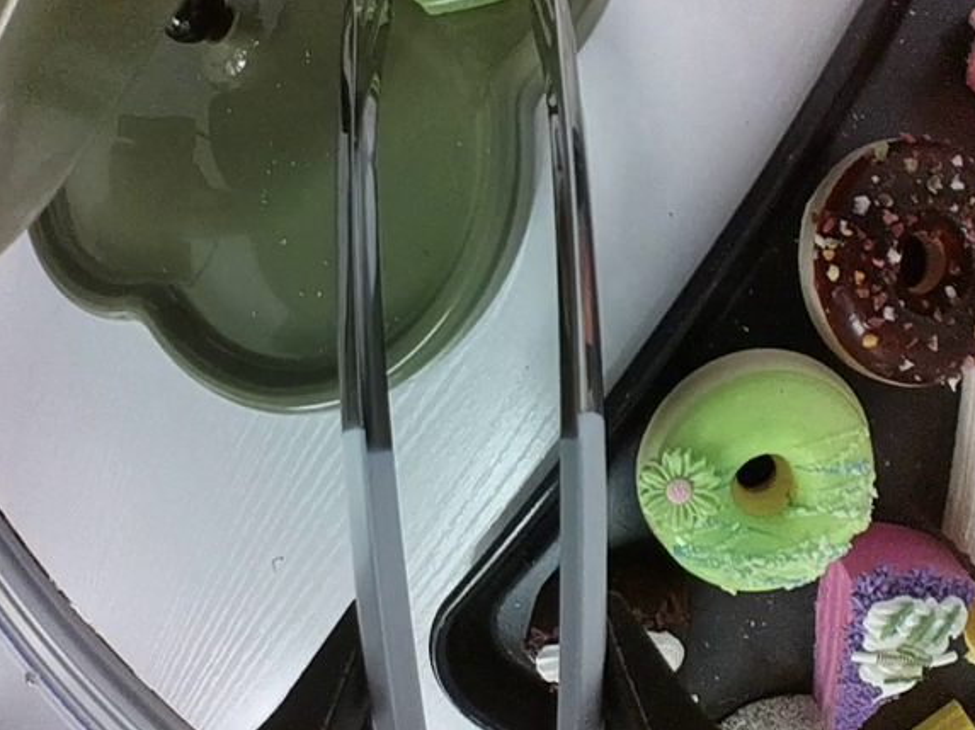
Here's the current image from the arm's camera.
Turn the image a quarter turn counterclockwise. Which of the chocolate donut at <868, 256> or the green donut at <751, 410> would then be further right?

The green donut.

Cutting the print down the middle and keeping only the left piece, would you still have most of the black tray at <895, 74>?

No.

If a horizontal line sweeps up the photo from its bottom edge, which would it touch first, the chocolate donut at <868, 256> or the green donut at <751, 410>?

The green donut.

